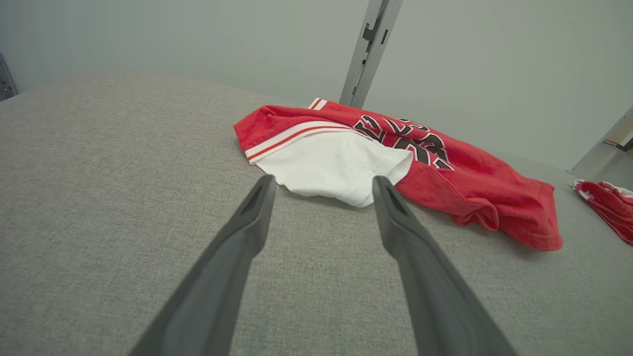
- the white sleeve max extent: 0.135 m
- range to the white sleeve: 0.244 m
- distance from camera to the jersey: 0.243 m
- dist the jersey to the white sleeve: 0.112 m
